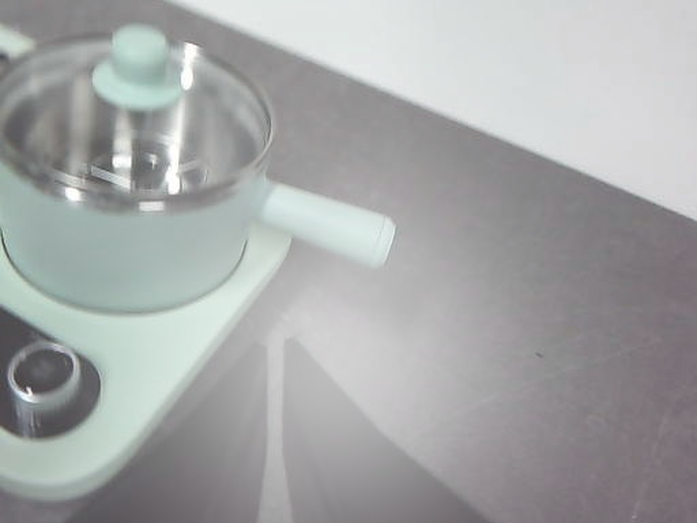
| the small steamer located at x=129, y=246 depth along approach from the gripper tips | 7.1 inches |
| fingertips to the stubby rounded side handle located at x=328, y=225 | 9.1 inches |
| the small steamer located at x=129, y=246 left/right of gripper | Left |
